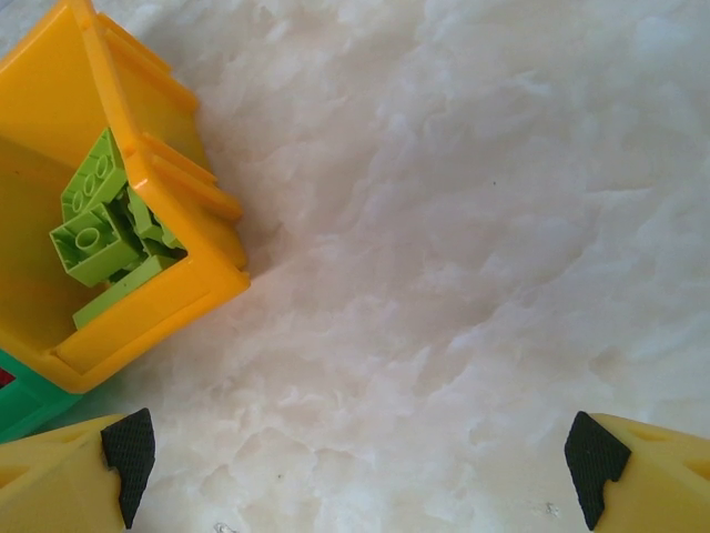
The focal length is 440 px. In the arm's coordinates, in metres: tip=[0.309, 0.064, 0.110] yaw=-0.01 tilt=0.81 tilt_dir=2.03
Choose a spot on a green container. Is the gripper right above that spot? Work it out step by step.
Green container: at (30, 400)
Going straight down, the gripper lands at: (459, 410)
Offset right in the image: about -0.218 m
Offset up in the image: about 0.002 m
Image right, in the arm's axes = (cos(yaw), sin(yaw)) = (cos(-0.01), sin(-0.01)) = (1.000, -0.010)
Image up, in the arm's axes = (-sin(yaw), cos(yaw)) = (0.010, 1.000)
Move = offset right * image right + offset up * image up = -0.218 * (1.000, -0.010) + 0.002 * (0.010, 1.000) = (-0.218, 0.004) m
New position = tip + move = (0.309, 0.064) + (-0.218, 0.004) = (0.091, 0.068) m
Length of the move = sqrt((-0.218)^2 + 0.004^2) = 0.218 m
Lined up (within 0.02 m)? 0.218 >= 0.02, so no
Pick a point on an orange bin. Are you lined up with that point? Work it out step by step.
Orange bin: at (80, 78)
Going straight down, the gripper lands at: (459, 410)
Offset right in the image: about -0.203 m
Offset up in the image: about 0.189 m
Image right, in the arm's axes = (cos(yaw), sin(yaw)) = (cos(-0.01), sin(-0.01)) = (1.000, -0.010)
Image up, in the arm's axes = (-sin(yaw), cos(yaw)) = (0.010, 1.000)
Move = offset right * image right + offset up * image up = -0.203 * (1.000, -0.010) + 0.189 * (0.010, 1.000) = (-0.201, 0.191) m
New position = tip + move = (0.309, 0.064) + (-0.201, 0.191) = (0.108, 0.255) m
Length of the move = sqrt((-0.201)^2 + 0.191^2) = 0.277 m
Lined up (within 0.02 m)? 0.277 >= 0.02, so no
